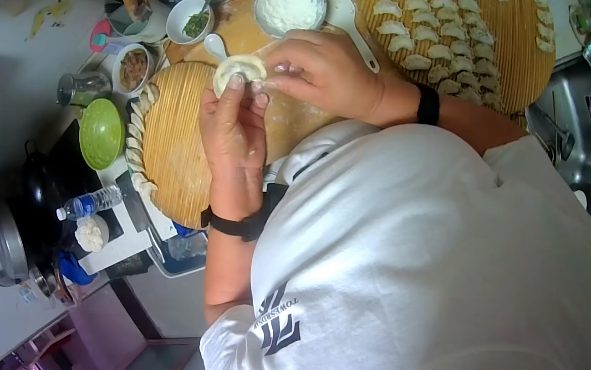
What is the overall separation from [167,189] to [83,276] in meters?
0.716

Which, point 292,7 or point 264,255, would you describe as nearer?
point 264,255

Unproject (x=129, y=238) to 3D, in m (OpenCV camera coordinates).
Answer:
(-0.524, 0.167, 0.767)

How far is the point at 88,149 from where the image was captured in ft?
2.154

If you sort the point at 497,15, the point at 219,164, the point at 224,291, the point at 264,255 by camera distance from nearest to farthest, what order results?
the point at 264,255 → the point at 219,164 → the point at 224,291 → the point at 497,15

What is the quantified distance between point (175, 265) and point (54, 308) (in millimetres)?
983

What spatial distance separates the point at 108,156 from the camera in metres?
0.672

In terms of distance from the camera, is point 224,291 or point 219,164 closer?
point 219,164

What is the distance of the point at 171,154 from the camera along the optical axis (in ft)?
2.070

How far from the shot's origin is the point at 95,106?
62.1 cm

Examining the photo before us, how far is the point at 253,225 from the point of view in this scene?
13.48 inches

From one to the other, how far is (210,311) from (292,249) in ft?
0.664

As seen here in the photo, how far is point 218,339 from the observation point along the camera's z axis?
27.5cm

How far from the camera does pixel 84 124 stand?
0.643 metres

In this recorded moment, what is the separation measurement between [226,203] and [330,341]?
0.674 feet

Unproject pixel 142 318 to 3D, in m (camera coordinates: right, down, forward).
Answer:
(-1.224, 1.078, 1.826)

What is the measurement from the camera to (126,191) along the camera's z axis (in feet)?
2.450

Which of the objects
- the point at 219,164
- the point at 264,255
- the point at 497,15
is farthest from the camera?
the point at 497,15

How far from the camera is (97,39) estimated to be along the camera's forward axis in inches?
19.35

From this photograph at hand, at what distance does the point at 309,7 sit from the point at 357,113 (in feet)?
1.090

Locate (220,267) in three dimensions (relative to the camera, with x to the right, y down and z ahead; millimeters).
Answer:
(-98, 108, 350)

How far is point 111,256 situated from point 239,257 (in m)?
0.751
